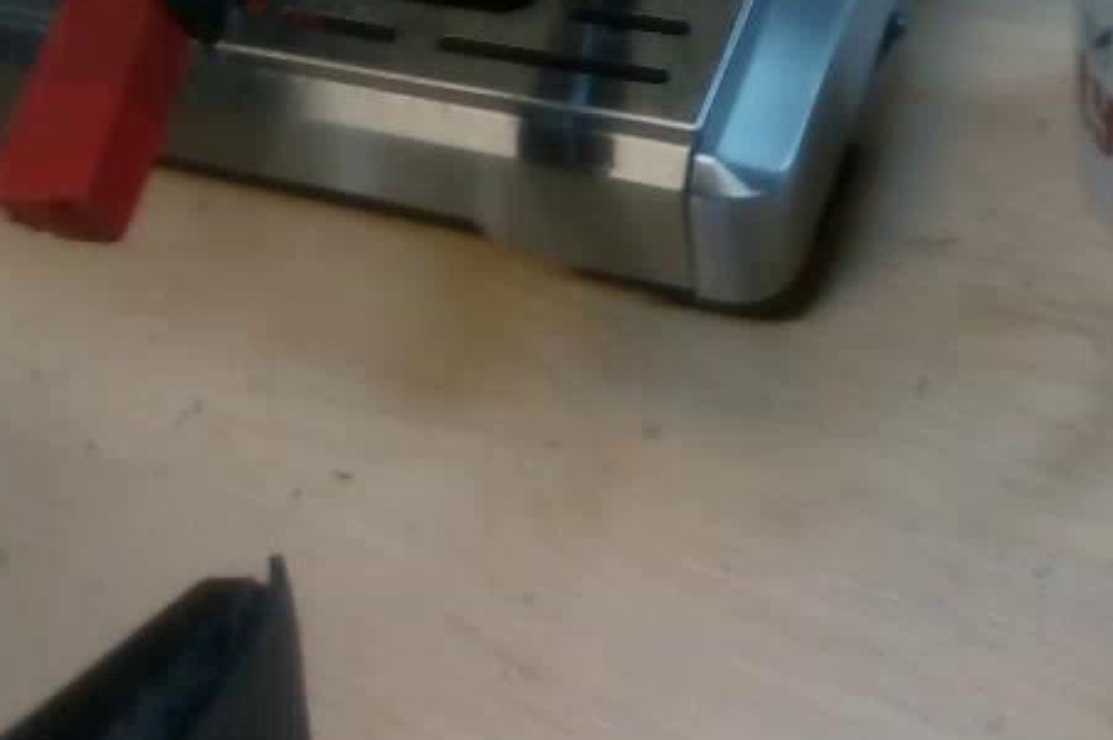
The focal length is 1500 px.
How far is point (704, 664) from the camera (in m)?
0.365
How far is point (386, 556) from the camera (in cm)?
39.5
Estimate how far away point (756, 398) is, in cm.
39.6
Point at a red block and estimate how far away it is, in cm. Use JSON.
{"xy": [80, 149], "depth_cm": 27.4}
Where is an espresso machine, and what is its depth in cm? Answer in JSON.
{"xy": [563, 1], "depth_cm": 39.8}
